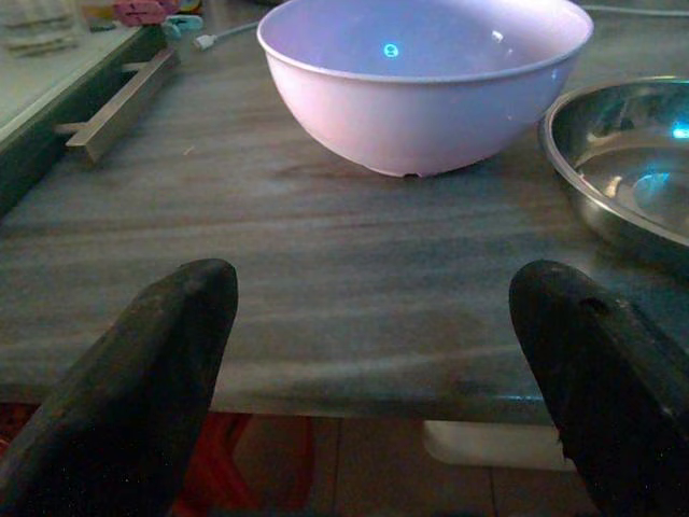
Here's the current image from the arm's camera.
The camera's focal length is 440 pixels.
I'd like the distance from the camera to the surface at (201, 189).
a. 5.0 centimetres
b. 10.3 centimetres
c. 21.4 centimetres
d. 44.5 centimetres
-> c.
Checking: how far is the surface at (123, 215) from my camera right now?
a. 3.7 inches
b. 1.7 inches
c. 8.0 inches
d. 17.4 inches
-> c.
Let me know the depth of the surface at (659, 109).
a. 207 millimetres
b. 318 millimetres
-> a.
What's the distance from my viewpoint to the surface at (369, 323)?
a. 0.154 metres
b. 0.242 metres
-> a.
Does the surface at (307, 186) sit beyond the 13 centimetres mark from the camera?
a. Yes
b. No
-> a.
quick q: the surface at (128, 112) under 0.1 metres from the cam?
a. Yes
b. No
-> b.
